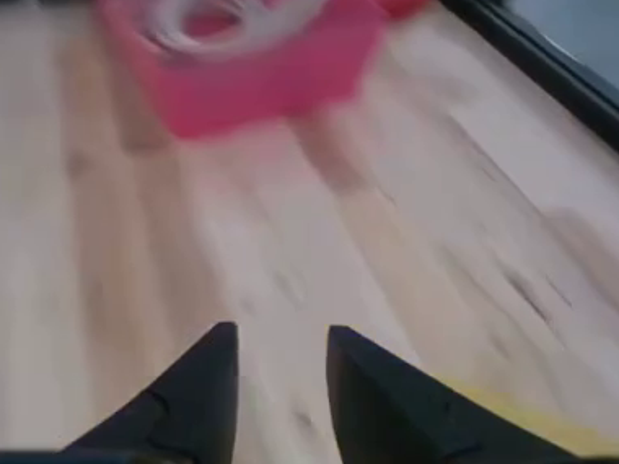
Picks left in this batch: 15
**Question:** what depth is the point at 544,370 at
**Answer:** Roughly 28.9 cm.

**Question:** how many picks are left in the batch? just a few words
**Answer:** 15 picks left

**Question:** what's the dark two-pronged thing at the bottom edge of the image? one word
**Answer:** gripper

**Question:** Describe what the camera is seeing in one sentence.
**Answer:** A blurry view of a light wood surface with a pink container holding something white and round at the top, a yellow object at the lower right, and two dark gripper fingers at the bottom.

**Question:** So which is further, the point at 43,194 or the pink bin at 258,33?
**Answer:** The pink bin at 258,33.

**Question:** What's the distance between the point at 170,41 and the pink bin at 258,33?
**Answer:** Roughly 8.0 cm.

